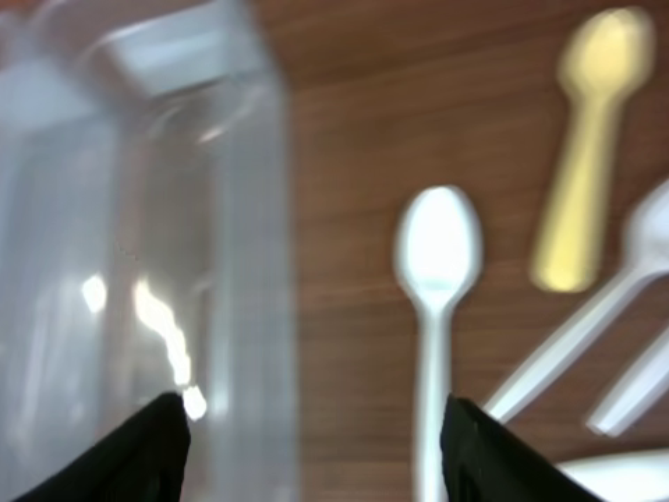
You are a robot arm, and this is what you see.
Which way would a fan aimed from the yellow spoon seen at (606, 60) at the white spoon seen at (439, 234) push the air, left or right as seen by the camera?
Left.
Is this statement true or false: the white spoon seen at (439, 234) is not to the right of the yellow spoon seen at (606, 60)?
True.
